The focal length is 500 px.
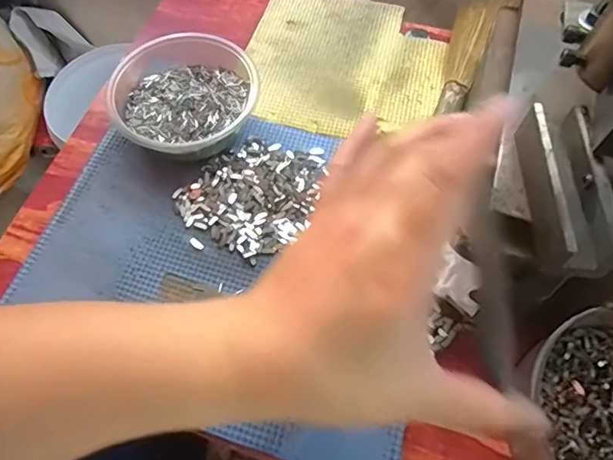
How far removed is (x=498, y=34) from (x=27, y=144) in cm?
88.5

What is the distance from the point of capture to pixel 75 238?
1.164 ft

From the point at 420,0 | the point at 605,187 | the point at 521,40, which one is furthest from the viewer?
the point at 420,0

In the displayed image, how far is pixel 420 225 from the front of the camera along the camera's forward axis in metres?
0.19

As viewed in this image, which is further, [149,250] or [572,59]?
[149,250]

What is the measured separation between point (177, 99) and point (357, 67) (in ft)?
0.54

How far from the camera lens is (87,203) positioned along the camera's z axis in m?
0.37

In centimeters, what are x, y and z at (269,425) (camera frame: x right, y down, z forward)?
(-2.4, 11.4, 30.1)

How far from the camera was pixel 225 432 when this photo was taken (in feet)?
0.98

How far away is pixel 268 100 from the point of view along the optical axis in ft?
1.37

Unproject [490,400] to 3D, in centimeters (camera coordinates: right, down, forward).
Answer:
(7.4, 6.8, 21.8)

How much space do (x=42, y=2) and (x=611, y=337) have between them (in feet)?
4.05

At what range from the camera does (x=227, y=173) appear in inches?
14.66

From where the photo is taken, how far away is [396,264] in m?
0.19

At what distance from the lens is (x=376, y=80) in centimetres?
43.3

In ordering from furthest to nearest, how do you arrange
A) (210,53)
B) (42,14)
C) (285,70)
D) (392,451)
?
(42,14) > (210,53) > (285,70) > (392,451)

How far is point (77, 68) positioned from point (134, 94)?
2.370ft

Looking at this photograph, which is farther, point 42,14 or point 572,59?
point 42,14

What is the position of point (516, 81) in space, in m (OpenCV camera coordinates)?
(0.133, -0.096, 0.328)

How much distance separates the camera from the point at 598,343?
13.41 inches

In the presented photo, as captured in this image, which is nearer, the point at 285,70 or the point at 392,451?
the point at 392,451

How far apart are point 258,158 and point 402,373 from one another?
0.22 meters
